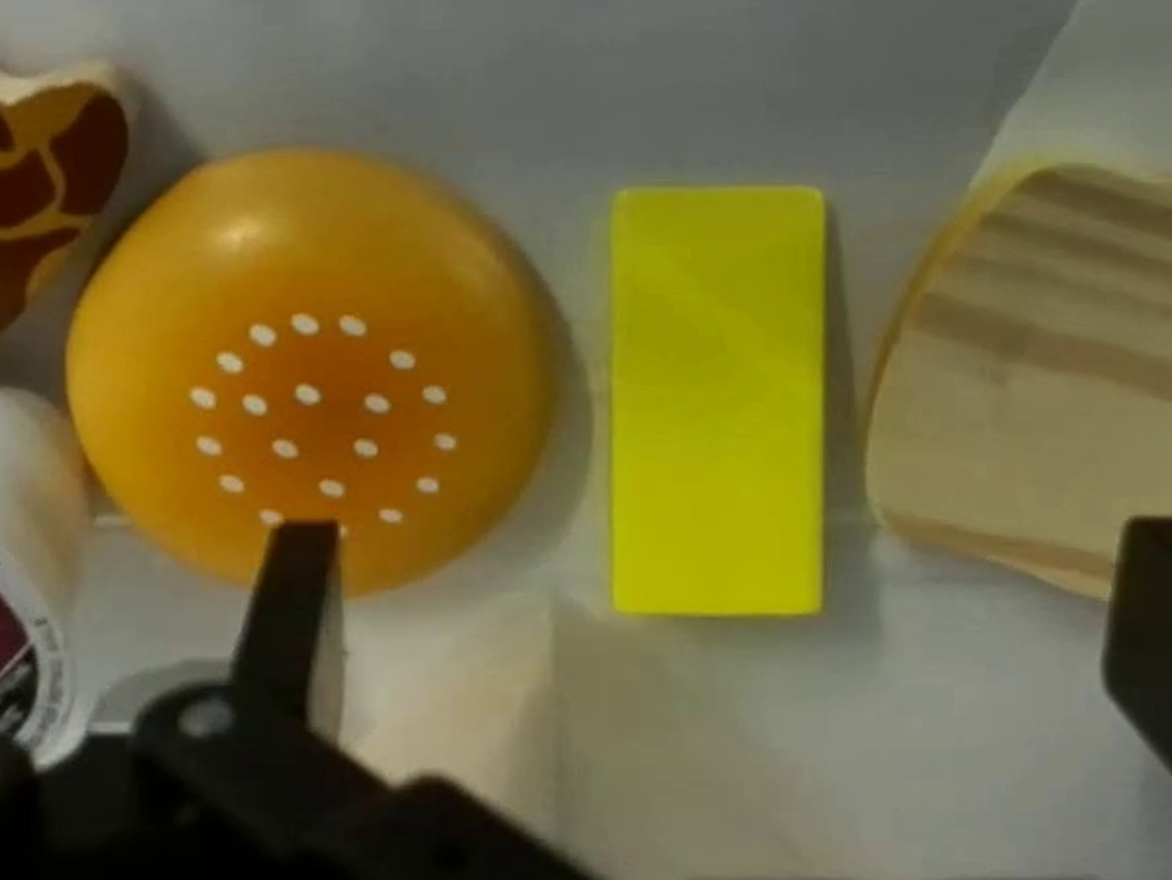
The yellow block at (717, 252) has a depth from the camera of 8 inches.
